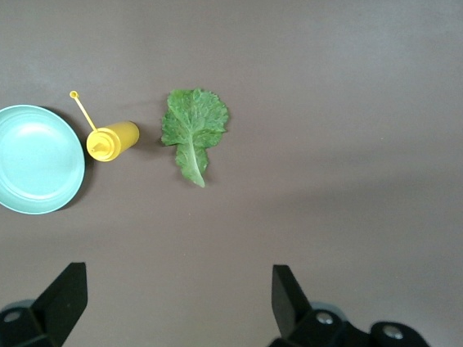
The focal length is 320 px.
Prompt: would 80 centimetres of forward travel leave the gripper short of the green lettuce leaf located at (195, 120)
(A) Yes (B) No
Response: (B)

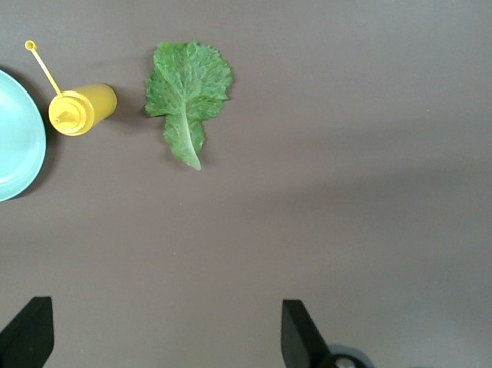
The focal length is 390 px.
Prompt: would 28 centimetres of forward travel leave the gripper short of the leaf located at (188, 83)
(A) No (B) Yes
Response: (B)

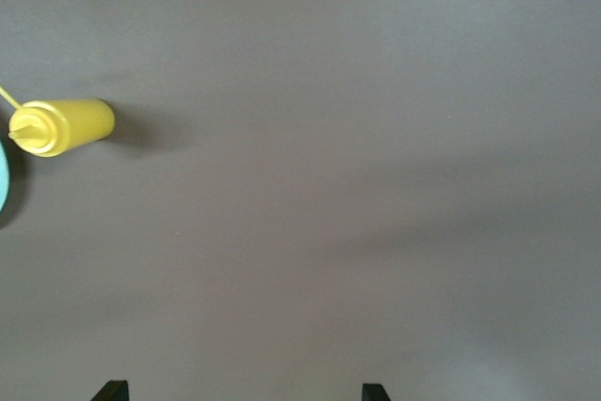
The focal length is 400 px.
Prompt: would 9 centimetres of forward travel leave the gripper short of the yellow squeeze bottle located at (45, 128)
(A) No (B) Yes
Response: (B)

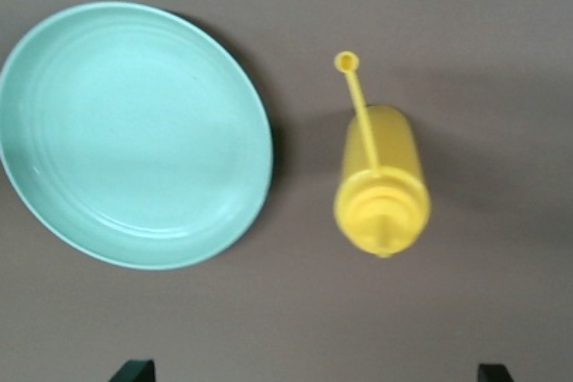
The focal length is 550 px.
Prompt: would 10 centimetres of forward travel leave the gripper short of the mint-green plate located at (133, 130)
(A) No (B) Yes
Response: (B)

